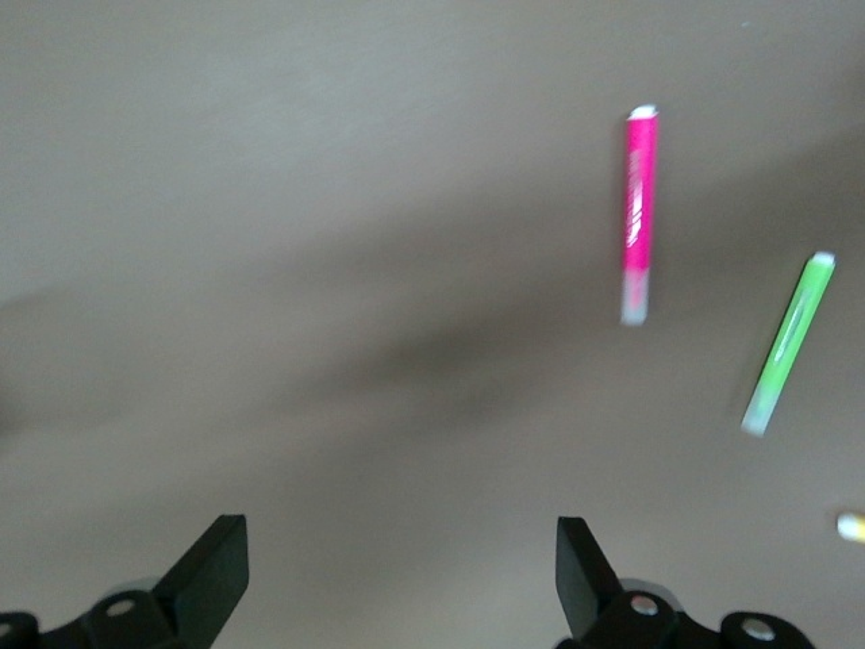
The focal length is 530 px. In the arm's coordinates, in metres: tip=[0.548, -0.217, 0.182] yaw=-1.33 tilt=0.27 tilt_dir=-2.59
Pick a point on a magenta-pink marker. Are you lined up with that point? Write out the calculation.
Magenta-pink marker: at (644, 118)
Spot straight below the gripper: (396, 331)
Offset right in the picture ≈ 0.149 m
Offset up in the picture ≈ 0.126 m
Picture right, in the arm's axes = (cos(yaw), sin(yaw)) = (cos(-1.33), sin(-1.33)) = (0.238, -0.971)
Picture up, in the arm's axes = (-sin(yaw), cos(yaw)) = (0.971, 0.238)
Move = offset right · picture right + offset up · picture up = 0.149 · (0.238, -0.971) + 0.126 · (0.971, 0.238) = (0.158, -0.115) m
New position = tip + move = (0.548, -0.217) + (0.158, -0.115) = (0.706, -0.332) m
Length of the move = √(0.158² + (-0.115)²) = 0.195 m
Lined up (within 0.02 m)? 0.195 ≥ 0.02, so no
